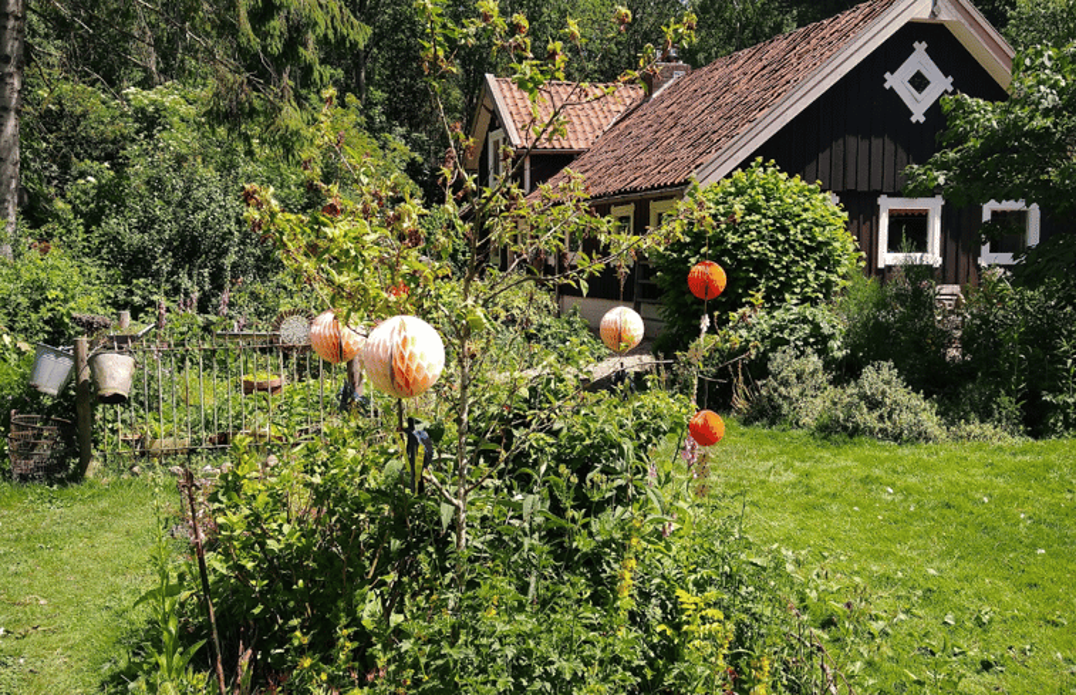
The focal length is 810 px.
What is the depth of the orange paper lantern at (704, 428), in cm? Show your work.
Edge pixels: (706, 409), (706, 446)
True size ~ 17.5 cm
Apparent size = 446 - 409 = 37 px
Distance from the camera = focal length * true size / apparent size = 810 * 17.5 / 37 = 383.1 cm
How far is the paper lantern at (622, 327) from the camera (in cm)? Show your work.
Edge pixels: (621, 306), (621, 353)
True size ~ 23.6 cm
Apparent size = 353 - 306 = 47 px
Distance from the camera = focal length * true size / apparent size = 810 * 23.6 / 47 = 406.7 cm
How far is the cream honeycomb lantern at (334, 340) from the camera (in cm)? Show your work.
Edge pixels: (312, 320), (357, 355)
True size ~ 25.4 cm
Apparent size = sqrt((357 - 312)**2 + (355 - 320)**2) = 57 px
Distance from the camera = focal length * true size / apparent size = 810 * 25.4 / 57 = 360.9 cm
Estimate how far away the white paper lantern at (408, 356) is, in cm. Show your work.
Edge pixels: (362, 355), (445, 355)
True size ~ 27.8 cm
Apparent size = 445 - 362 = 83 px
Distance from the camera = focal length * true size / apparent size = 810 * 27.8 / 83 = 271.3 cm
